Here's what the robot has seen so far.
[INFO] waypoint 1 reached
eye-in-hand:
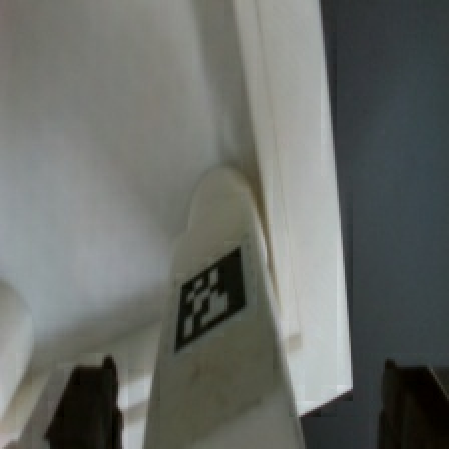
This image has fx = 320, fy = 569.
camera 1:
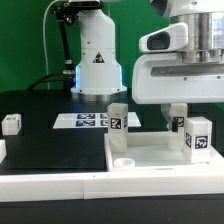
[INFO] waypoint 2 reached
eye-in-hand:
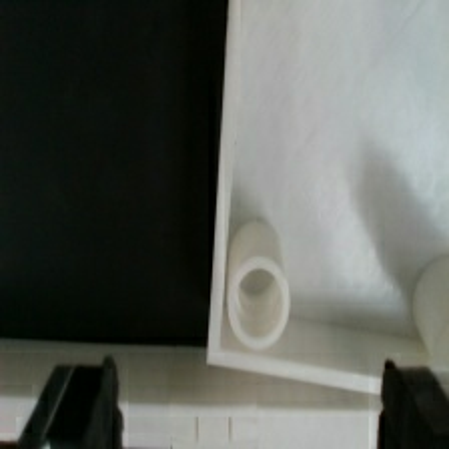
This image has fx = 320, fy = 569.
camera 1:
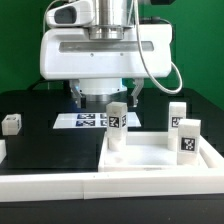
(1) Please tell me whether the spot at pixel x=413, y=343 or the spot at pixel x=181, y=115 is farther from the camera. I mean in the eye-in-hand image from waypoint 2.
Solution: spot at pixel x=413, y=343
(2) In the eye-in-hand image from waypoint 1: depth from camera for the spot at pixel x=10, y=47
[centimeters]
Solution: 13.1
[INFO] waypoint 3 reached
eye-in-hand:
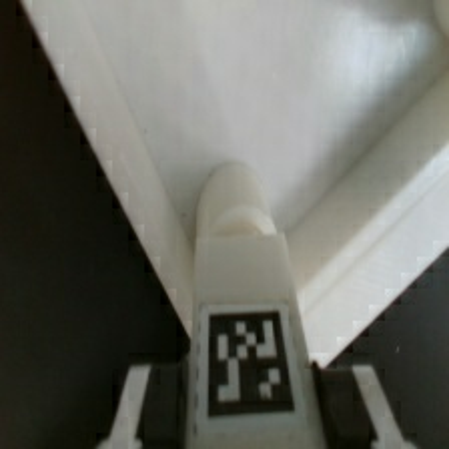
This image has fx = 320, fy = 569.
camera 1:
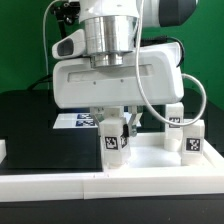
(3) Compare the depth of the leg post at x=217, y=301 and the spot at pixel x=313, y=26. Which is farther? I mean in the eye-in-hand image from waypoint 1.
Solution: spot at pixel x=313, y=26
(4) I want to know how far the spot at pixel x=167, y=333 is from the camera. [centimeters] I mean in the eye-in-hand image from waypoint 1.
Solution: 8.9
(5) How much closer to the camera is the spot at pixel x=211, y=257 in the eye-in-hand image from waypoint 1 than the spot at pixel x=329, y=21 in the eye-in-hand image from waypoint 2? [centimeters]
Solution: 5.5
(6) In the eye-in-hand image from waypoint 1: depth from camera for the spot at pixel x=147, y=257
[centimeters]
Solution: 15.5
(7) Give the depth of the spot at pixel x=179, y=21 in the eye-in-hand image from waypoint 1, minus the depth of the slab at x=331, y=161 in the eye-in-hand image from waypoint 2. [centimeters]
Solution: -4.5
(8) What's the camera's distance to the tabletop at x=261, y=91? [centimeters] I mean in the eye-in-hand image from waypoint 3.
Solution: 13.2
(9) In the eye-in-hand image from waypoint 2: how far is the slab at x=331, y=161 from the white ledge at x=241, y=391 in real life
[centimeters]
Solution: 9.4
